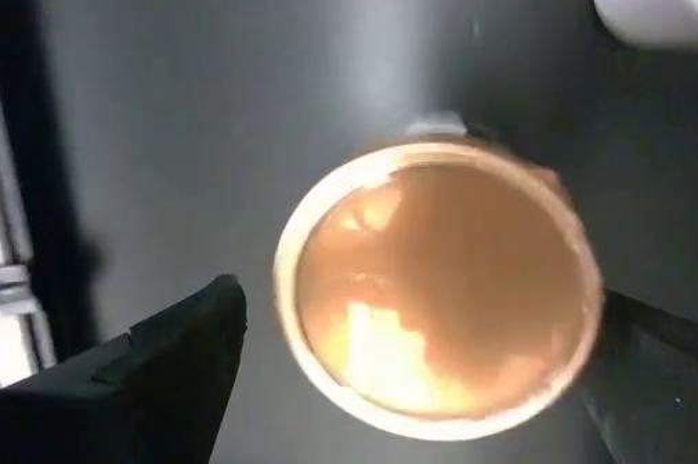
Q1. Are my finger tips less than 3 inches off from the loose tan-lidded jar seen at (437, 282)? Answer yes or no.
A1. yes

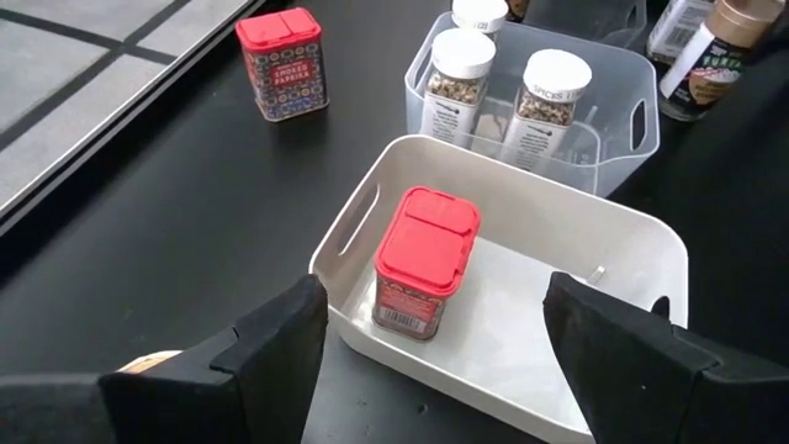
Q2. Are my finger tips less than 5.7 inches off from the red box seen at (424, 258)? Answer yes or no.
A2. yes

